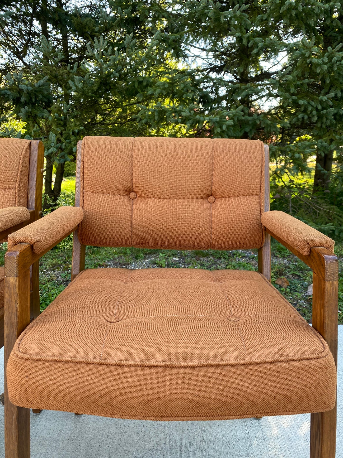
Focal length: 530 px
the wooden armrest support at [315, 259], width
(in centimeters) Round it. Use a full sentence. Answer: From the image, the width of the wooden armrest support at [315, 259] is estimated at 4 cm.
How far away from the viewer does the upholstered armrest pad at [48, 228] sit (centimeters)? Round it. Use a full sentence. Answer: In this image, the depth of the upholstered armrest pad at [48, 228] is roughly 102 cm.
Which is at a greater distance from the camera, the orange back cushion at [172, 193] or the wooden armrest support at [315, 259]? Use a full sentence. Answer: When the orange back cushion at [172, 193] and the wooden armrest support at [315, 259] are compared by camera distance, the farther is the orange back cushion.
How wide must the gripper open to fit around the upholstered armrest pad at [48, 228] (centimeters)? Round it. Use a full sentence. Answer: A grasp on the upholstered armrest pad at [48, 228] requires a jaw opening of about 6 cm.
